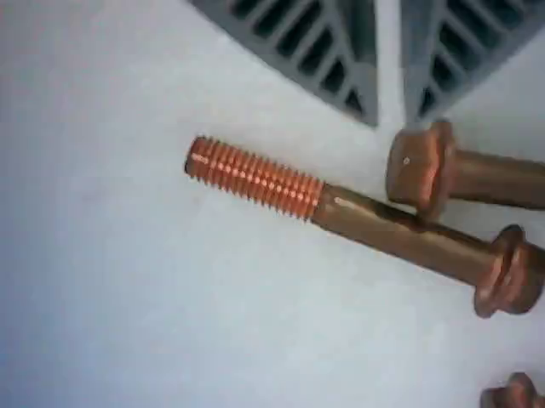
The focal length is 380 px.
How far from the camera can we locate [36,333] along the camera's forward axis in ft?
0.546

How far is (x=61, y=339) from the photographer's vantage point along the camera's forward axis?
16.5 centimetres

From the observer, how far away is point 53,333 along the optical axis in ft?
0.545

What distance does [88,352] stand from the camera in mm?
162

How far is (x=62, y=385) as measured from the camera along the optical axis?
157mm

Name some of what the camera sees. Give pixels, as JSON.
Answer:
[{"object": "bolt", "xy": [358, 218]}]

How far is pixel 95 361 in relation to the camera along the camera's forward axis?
0.160 metres

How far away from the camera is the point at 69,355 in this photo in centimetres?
16.2
